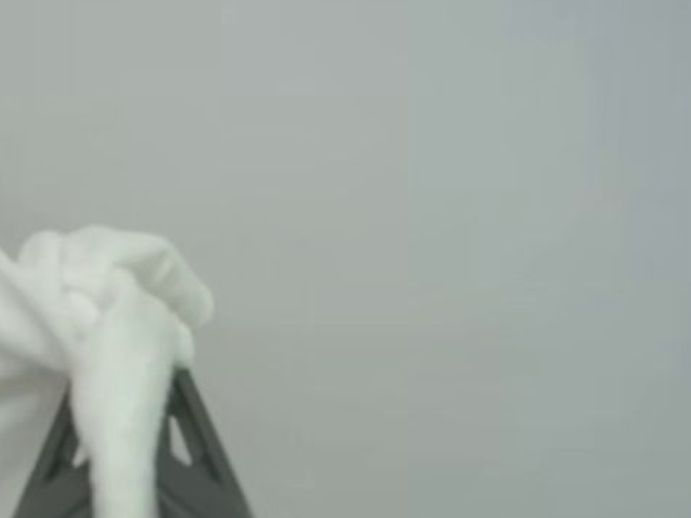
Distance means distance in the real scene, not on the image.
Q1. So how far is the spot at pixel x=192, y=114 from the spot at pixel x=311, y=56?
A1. 7.5 centimeters

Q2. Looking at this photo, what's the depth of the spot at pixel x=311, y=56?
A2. 42.2 centimeters

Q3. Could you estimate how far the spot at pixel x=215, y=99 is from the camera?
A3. 42.8 centimeters

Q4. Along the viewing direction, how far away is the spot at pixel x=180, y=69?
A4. 42.1 centimeters

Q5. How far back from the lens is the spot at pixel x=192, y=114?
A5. 43.0 centimeters

